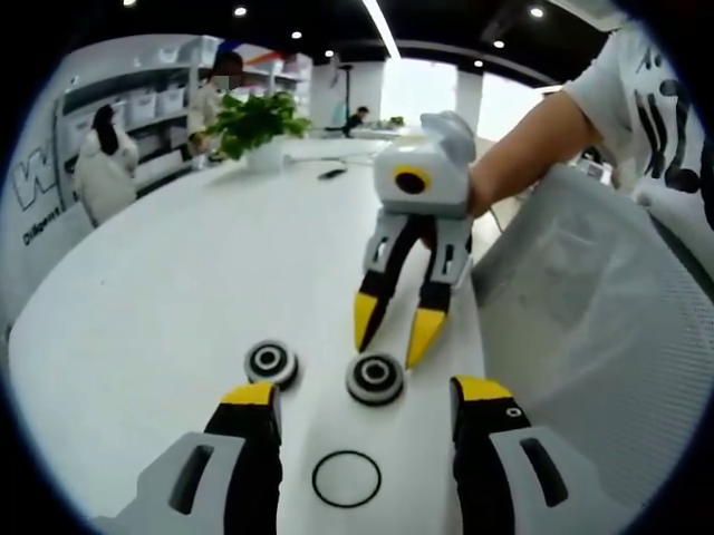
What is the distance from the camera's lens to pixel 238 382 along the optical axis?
6.25 inches

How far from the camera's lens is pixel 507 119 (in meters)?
3.18

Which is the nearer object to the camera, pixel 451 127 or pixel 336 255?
pixel 451 127

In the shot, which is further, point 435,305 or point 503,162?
point 503,162

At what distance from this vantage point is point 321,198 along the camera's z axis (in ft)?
1.58

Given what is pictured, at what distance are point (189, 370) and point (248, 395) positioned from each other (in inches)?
5.23

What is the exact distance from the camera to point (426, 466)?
0.12 m

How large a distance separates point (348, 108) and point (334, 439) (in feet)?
7.29

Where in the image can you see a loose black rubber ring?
[345, 479]

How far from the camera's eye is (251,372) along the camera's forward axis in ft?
0.49

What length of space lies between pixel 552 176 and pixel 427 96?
4701mm

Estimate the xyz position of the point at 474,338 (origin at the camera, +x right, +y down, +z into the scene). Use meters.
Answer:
(0.109, 0.063, 0.207)

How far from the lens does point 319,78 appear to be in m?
3.37

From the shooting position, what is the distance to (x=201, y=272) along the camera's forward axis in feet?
0.88

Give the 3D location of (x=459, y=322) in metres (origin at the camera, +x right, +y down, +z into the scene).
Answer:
(0.098, 0.050, 0.223)

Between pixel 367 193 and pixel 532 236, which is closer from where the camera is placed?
pixel 532 236

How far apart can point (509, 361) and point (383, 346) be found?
0.14 meters

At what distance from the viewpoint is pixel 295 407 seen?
0.15m
